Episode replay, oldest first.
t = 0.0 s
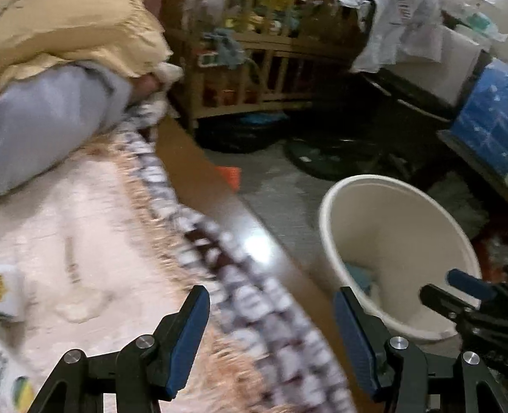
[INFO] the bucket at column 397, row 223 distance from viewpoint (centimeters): 42.1
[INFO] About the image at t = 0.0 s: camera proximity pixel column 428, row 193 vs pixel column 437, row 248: pixel column 437, row 248
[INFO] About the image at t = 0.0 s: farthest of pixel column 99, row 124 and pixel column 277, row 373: pixel column 99, row 124
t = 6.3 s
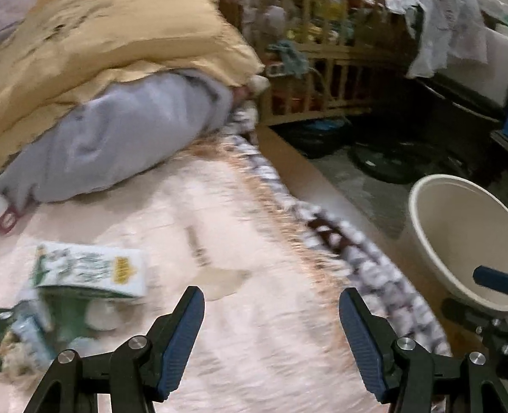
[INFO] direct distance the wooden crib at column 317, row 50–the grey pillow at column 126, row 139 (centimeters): 88.1
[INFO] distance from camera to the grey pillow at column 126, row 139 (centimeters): 30.9
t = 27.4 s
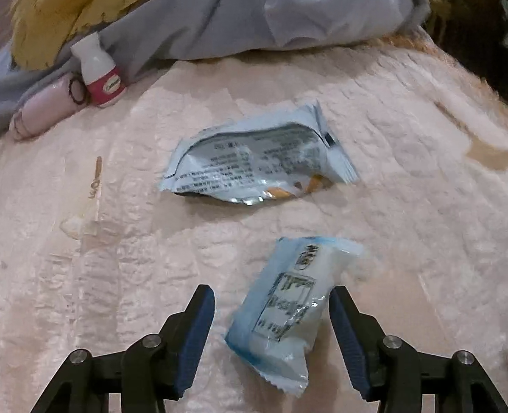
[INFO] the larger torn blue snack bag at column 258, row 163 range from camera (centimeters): 17.8
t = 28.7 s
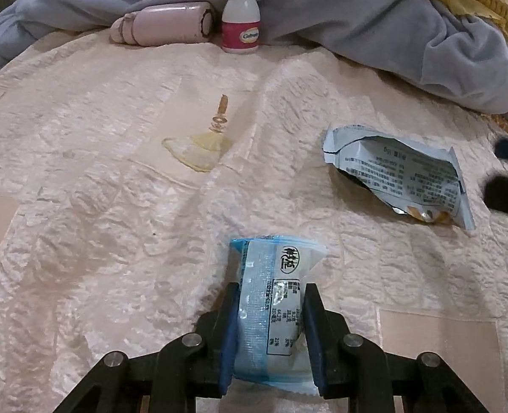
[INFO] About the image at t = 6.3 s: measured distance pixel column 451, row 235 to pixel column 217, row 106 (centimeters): 51.3
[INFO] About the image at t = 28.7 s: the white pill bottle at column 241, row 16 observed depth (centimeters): 26.9
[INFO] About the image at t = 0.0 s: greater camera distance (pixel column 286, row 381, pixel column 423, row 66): pixel column 423, row 66
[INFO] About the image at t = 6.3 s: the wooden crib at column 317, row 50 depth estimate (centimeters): 88.2
